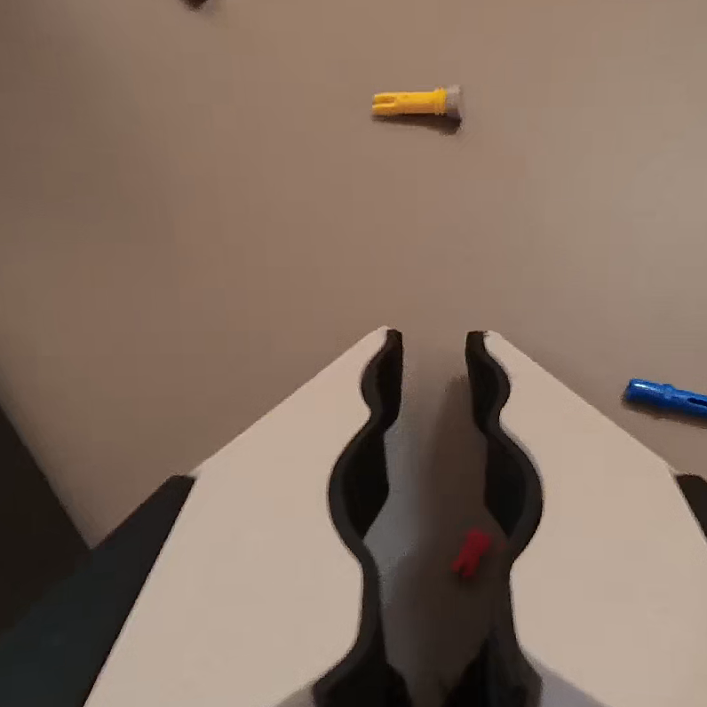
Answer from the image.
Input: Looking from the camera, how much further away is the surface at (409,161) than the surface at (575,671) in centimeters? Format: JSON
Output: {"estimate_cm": 11.3}
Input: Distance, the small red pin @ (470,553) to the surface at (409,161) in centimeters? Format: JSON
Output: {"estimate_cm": 9.5}
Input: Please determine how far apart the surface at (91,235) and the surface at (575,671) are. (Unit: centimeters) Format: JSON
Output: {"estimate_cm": 15.8}
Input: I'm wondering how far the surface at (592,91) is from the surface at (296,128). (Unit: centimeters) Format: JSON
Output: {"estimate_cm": 7.3}
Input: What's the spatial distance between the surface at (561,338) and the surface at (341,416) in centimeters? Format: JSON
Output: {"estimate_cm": 7.3}
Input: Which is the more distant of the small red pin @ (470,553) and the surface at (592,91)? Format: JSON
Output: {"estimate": "surface at (592,91)"}
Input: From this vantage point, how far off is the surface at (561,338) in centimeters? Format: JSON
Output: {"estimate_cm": 15.9}
